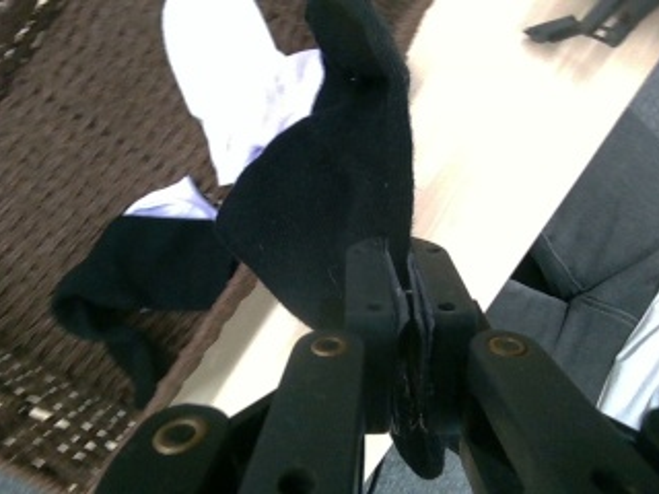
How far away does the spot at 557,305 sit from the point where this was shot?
The camera is 20.8 inches from the spot at 557,305.

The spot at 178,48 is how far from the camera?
Estimated at 14.2 inches.

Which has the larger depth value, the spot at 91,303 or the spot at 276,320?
The spot at 276,320 is deeper.

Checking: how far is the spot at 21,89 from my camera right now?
14.2 inches.

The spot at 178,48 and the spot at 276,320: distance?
That's roughly 9.3 inches.

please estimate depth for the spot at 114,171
It's 14.6 inches away.

